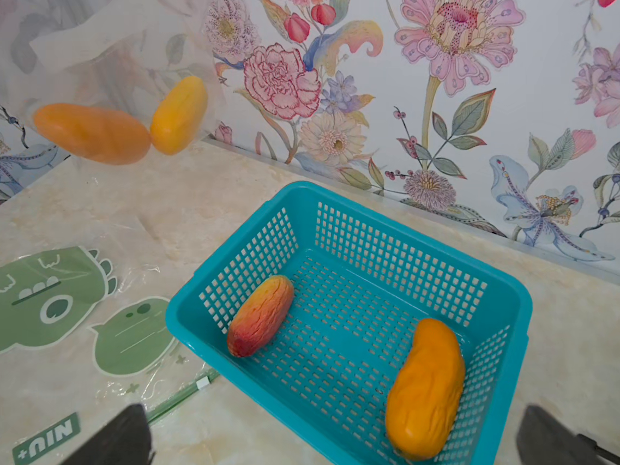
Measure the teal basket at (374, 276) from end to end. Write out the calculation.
Real span ≈ 36.1 cm
Opposite edges: (240, 227), (502, 432)
Span in the image = √((502 - 240)² + (432 - 227)²) = 333 px
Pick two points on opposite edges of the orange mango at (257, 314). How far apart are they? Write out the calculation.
Real span ≈ 5.4 cm
Opposite edges: (243, 303), (278, 330)
Span in the image = √((278 - 243)² + (330 - 303)²) = 44 px
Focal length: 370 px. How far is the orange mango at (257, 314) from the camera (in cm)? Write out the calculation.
Distance = focal length × real span / span in the image = 370 × 5.4 / 44 = 45.4 cm
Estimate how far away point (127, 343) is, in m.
0.500
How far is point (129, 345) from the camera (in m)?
0.498
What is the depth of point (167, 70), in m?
0.725
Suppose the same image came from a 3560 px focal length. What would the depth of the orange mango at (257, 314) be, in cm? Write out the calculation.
Distance = focal length × real span / span in the image = 3560 × 5.4 / 44 = 436.9 cm
